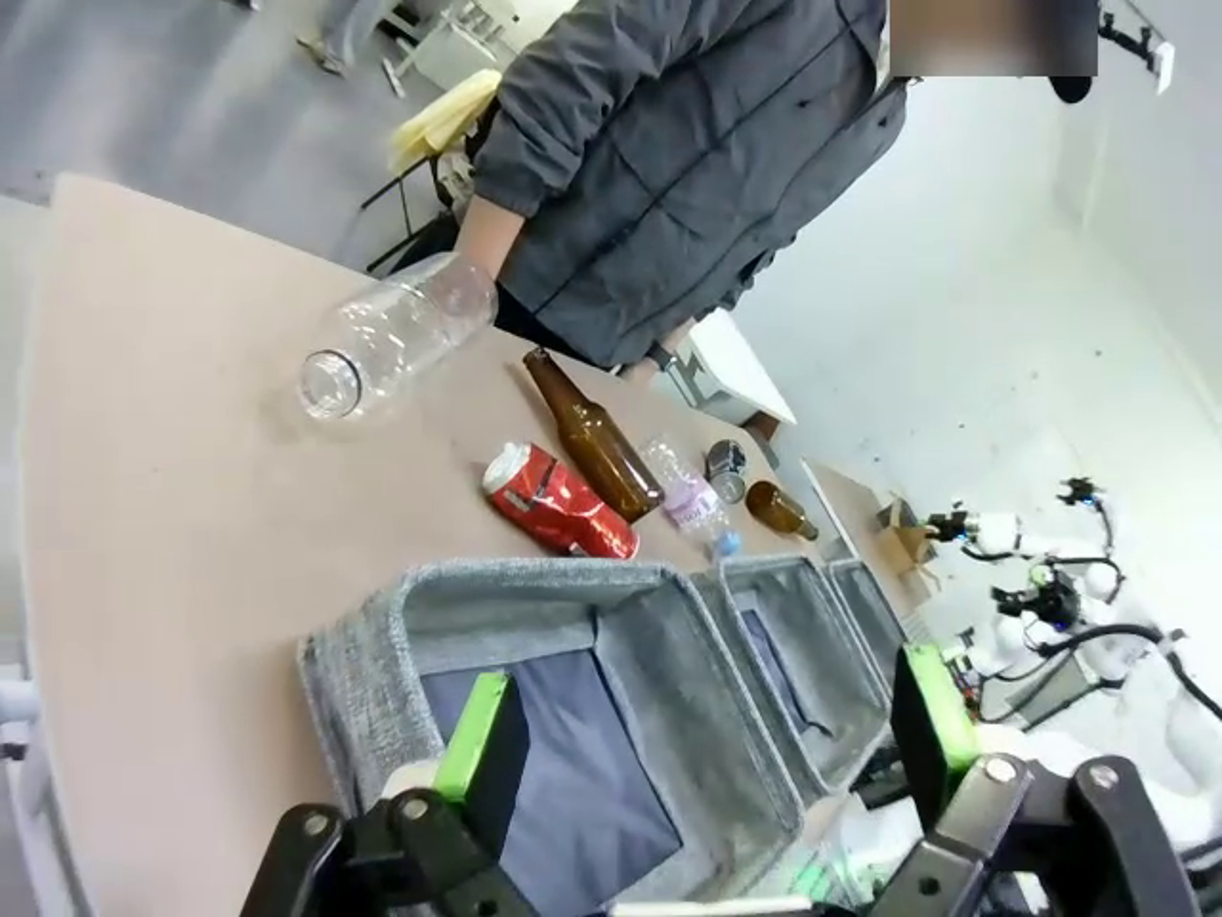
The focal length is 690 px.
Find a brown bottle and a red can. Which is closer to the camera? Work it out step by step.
Brown bottle: at (608, 463), depth: about 62.1 cm
Red can: at (531, 488), depth: about 49.5 cm
Depths: 49.5 < 62.1
Closer: red can
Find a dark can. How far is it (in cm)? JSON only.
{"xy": [728, 459], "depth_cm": 93.7}
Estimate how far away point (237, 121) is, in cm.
210.8
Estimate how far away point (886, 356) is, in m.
4.09
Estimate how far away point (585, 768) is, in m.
0.42
